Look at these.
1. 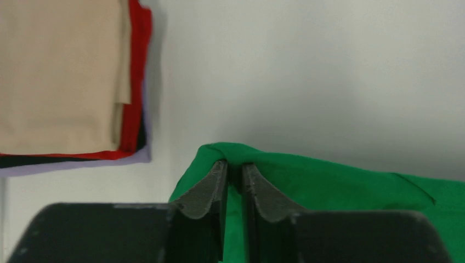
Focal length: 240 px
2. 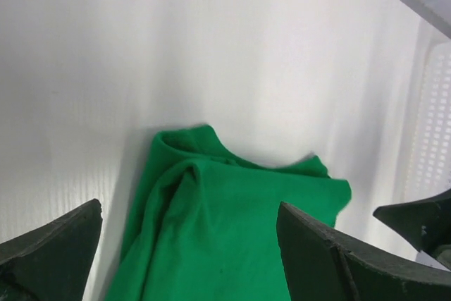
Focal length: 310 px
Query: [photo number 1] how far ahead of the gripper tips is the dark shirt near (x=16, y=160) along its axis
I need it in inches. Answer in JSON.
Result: {"value_in": 3.8}
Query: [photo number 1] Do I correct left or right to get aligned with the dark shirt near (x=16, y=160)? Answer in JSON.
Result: {"value": "left"}
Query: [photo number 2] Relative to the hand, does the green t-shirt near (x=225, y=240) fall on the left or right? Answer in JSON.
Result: {"value": "right"}
